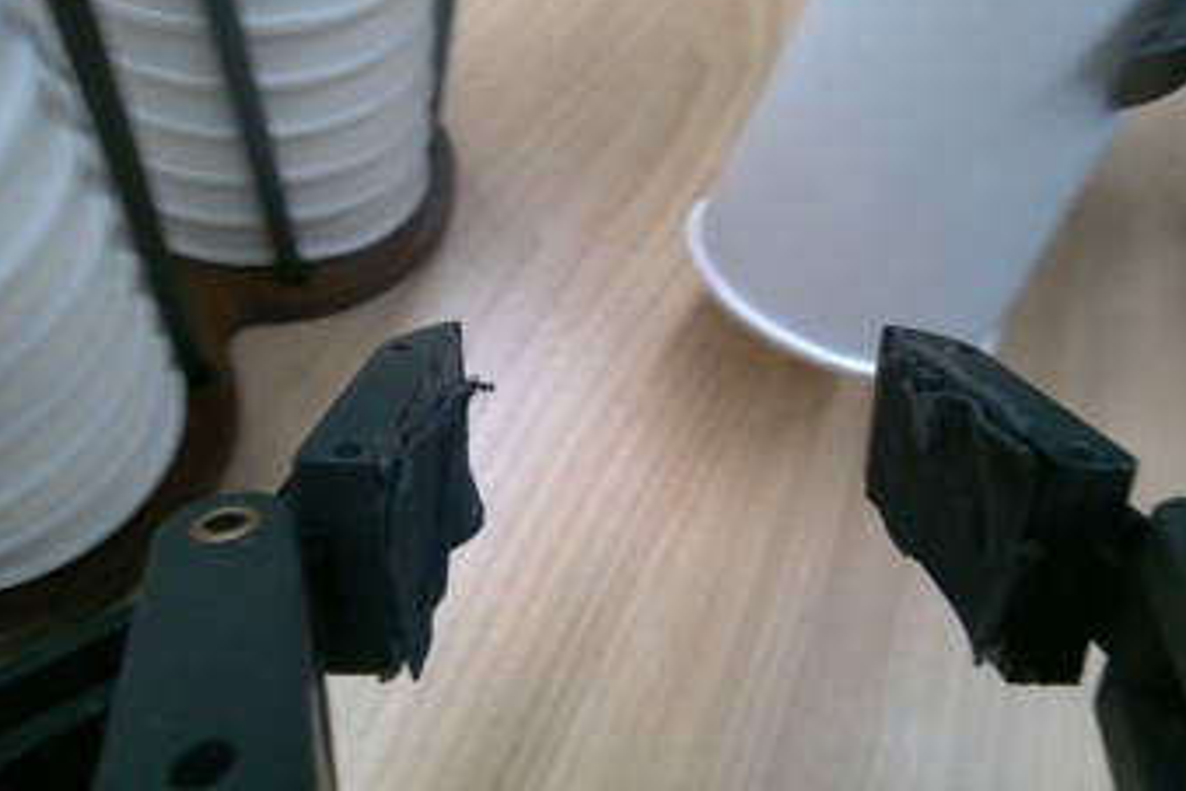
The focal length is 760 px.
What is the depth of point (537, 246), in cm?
24.0
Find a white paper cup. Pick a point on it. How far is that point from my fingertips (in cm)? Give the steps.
Where the fingertips would meet: pixel (659, 421), depth ≈ 11.4 cm
White paper cup: pixel (925, 134), depth ≈ 15.0 cm
Forward = object depth − fingertip depth = 15.0 − 11.4 = 3.6 cm
Right of the fingertips ≈ 5.6 cm
Down from the fingertips ≈ -5.4 cm
Total distance = √(forward² + right² + down²) = √(3.6² + 5.6² + (-5.4)²) = 8.6 cm
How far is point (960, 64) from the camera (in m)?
0.141
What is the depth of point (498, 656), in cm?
17.1
